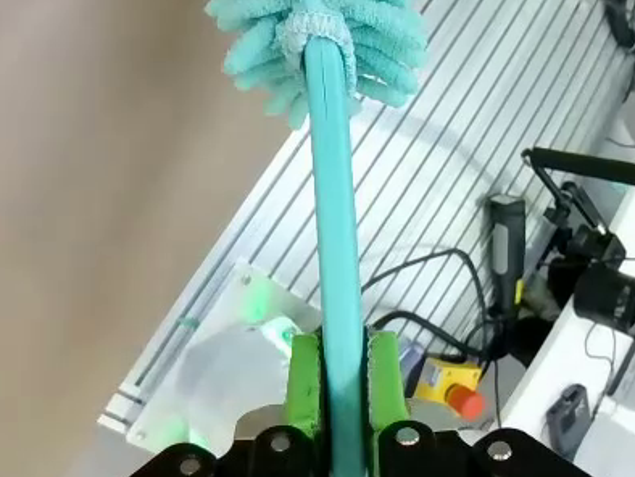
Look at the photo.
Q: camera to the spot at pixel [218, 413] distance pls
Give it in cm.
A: 54.6 cm.
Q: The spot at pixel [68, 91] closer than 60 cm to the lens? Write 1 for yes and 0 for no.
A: 1
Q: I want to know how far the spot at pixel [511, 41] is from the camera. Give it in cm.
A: 73.1 cm.
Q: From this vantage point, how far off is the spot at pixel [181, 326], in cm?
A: 60.5 cm.
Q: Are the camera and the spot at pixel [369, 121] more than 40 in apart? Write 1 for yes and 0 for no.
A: 0
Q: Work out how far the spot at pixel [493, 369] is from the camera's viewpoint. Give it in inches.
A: 32.1 in.
